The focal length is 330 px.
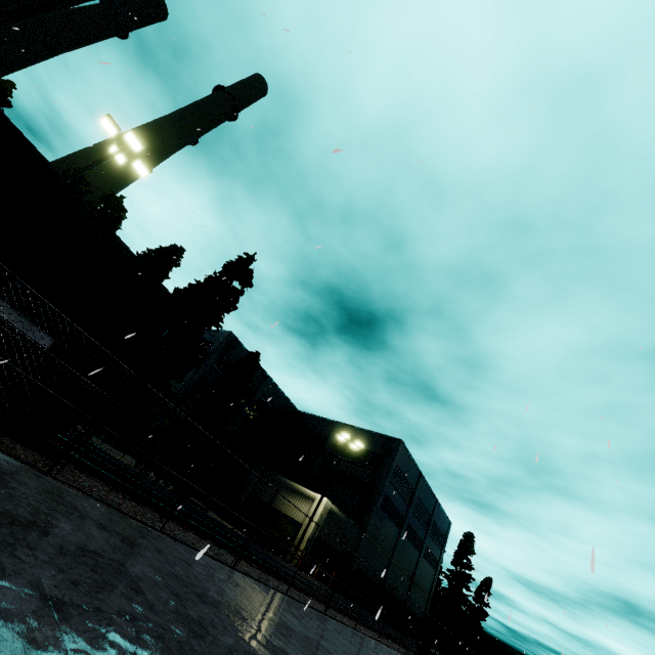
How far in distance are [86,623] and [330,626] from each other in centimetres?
929

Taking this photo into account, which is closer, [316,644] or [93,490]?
[316,644]

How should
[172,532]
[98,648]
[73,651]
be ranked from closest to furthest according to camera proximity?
[73,651] → [98,648] → [172,532]

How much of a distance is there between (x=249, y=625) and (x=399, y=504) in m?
37.0

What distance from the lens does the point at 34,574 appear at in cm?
242

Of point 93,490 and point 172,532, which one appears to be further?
point 172,532

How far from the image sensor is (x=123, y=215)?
31.5 meters

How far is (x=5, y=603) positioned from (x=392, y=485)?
124ft

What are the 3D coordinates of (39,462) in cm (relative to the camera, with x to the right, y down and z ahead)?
(-521, 243, 592)

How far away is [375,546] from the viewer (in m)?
32.9

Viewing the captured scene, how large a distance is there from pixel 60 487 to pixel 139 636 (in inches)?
145

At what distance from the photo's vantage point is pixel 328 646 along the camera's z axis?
6496mm

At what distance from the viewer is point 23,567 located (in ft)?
7.93

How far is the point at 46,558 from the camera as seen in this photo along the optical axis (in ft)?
9.06

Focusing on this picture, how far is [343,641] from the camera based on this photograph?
818cm

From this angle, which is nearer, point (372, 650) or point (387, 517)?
point (372, 650)

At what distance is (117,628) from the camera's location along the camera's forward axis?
2439 millimetres

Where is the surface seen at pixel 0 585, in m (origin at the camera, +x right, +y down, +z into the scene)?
(-2.07, 1.63, 2.07)

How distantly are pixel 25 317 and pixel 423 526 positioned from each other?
1880 inches

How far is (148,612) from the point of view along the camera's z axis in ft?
9.87

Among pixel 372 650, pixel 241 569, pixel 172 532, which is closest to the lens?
pixel 172 532

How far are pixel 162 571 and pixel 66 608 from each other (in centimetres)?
247

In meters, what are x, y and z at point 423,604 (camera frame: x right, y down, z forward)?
(12.59, 36.43, 43.09)
